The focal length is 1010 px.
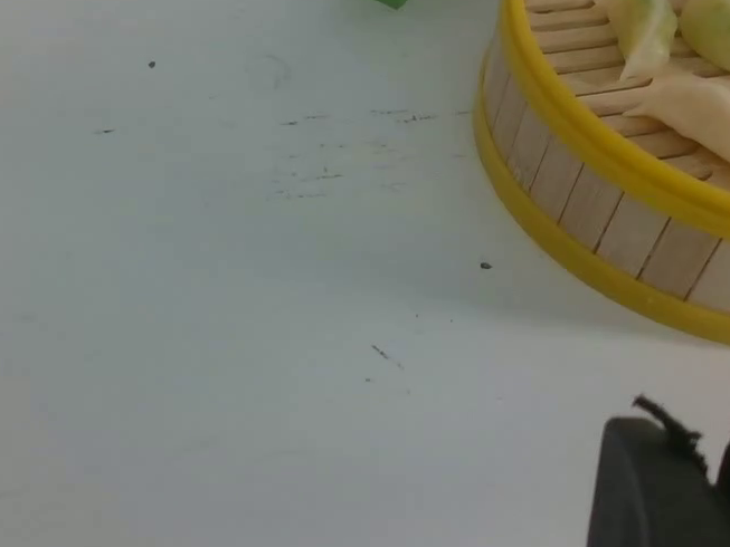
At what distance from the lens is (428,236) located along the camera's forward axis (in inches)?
15.95

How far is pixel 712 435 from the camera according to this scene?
365 mm

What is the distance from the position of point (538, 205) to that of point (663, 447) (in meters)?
0.30

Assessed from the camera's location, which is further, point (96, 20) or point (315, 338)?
point (96, 20)

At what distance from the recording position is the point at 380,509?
1.080ft

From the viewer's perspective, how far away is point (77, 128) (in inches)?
16.42

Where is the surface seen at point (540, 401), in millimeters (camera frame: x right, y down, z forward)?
(62, 45, 363)

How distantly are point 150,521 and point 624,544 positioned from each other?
0.24 m

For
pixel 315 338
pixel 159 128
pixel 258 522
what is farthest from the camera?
pixel 159 128

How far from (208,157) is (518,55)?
132mm

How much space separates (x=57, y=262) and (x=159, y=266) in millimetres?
38

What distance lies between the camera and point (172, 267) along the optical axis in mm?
378

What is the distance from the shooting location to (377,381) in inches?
14.15

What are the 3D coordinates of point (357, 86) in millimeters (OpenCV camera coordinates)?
(-4, -85, 455)

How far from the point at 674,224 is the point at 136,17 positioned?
261 millimetres

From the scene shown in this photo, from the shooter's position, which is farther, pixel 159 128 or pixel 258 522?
pixel 159 128

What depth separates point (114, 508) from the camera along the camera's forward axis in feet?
1.04

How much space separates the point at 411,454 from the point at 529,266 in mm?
100

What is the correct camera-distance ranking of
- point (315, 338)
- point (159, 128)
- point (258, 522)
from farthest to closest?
point (159, 128), point (315, 338), point (258, 522)

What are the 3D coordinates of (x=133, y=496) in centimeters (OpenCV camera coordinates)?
(-7.4, 7.1, 32.0)

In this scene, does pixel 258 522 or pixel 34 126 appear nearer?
pixel 258 522

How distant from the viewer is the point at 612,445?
115 millimetres

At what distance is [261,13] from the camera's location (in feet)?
1.57
